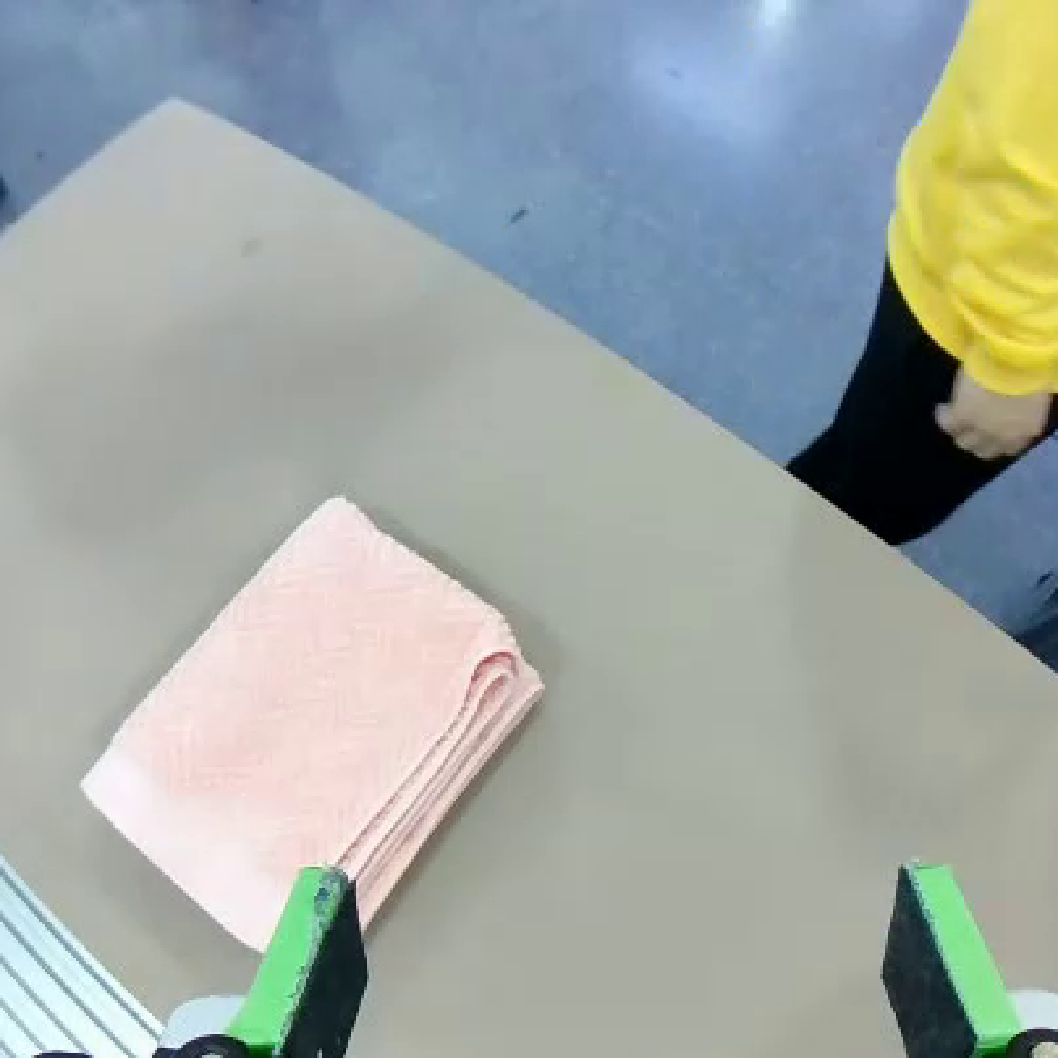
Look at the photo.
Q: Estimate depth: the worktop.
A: about 25.5 inches
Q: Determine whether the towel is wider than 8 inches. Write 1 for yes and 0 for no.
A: 1
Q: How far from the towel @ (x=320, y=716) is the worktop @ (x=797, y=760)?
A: about 12.7 inches
